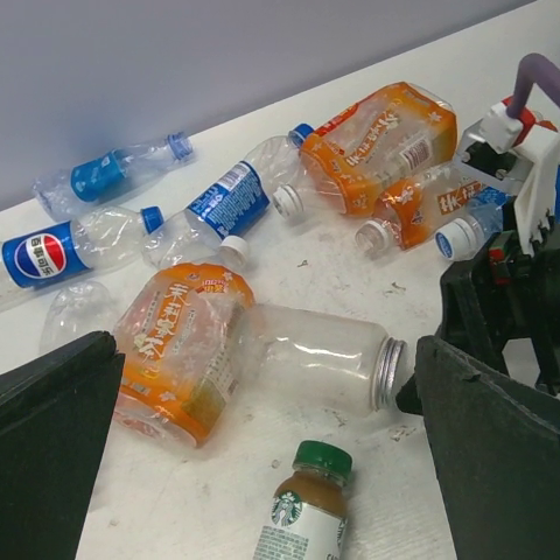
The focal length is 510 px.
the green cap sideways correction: right by 2.8 cm
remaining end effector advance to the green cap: 4.8 cm
